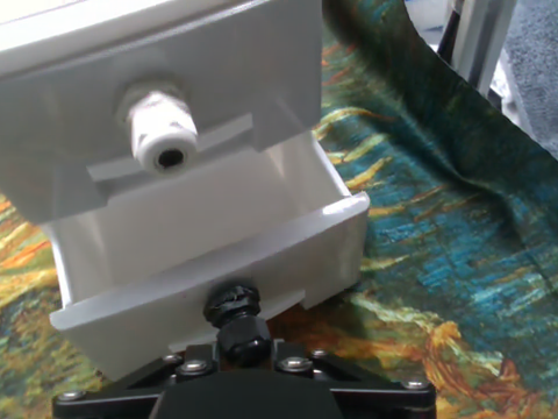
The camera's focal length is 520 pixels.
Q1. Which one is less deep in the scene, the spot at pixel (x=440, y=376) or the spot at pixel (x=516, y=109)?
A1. spot at pixel (x=440, y=376)

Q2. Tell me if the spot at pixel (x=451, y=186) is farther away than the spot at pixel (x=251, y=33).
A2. yes

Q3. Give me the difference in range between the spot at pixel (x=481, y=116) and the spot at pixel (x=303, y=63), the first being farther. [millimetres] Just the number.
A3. 117

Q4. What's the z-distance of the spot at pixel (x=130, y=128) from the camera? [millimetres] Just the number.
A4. 221

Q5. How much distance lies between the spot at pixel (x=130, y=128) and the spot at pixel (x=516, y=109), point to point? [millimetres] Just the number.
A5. 309

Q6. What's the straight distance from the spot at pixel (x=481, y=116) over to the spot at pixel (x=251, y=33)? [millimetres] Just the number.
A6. 210

